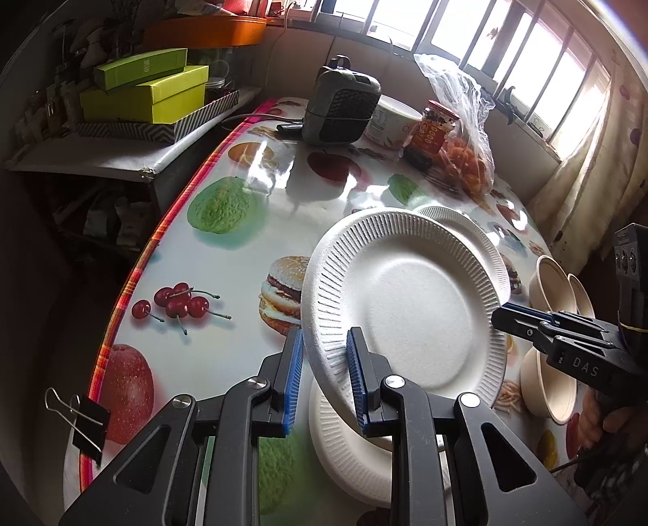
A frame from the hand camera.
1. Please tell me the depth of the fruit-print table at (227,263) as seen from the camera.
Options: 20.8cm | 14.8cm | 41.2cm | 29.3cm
20.8cm
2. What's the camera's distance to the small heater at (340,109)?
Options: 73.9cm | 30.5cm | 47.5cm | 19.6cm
30.5cm
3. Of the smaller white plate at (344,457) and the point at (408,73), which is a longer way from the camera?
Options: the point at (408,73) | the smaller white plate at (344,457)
the point at (408,73)
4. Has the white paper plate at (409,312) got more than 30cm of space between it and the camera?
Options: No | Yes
No
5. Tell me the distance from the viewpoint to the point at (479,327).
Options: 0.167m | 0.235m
0.167m
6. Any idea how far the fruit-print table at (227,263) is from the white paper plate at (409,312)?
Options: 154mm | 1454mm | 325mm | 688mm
154mm
